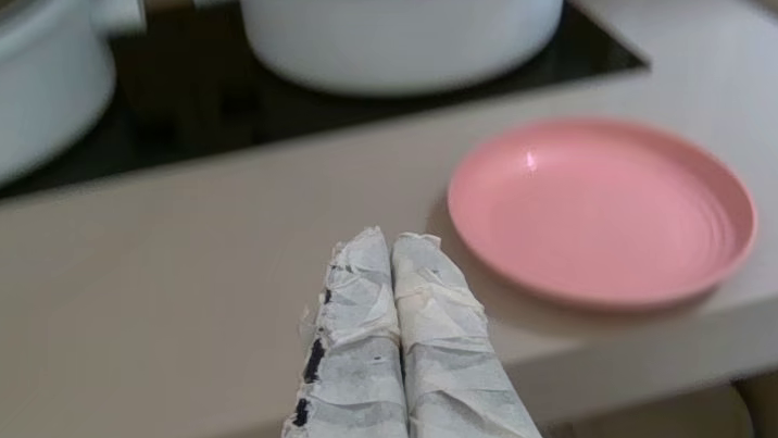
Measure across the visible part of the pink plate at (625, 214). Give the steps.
Real span ≈ 19.7 cm
Edge pixels: (451, 214), (755, 214)
Span in the image = 755 − 451 = 304 px
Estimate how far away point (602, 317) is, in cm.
44.3
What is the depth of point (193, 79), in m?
0.69
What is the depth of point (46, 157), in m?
0.61
